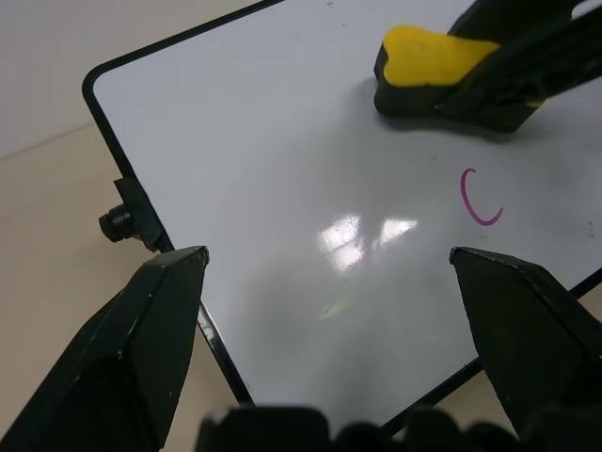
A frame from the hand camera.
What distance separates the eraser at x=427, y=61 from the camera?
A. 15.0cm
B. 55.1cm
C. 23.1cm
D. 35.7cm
A.
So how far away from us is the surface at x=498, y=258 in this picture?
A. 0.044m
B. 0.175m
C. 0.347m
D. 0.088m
D.
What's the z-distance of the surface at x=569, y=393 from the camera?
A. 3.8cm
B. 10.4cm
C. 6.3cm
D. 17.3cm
C.
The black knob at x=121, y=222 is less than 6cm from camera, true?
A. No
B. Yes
A.
